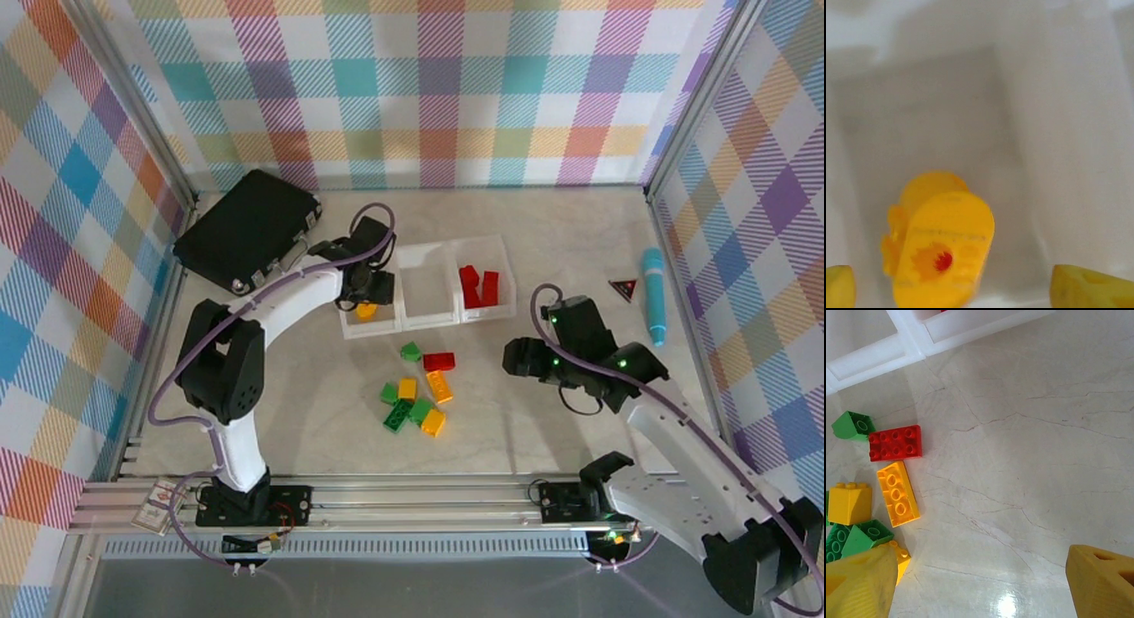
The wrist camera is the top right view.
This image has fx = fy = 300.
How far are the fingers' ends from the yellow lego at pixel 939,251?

1 cm

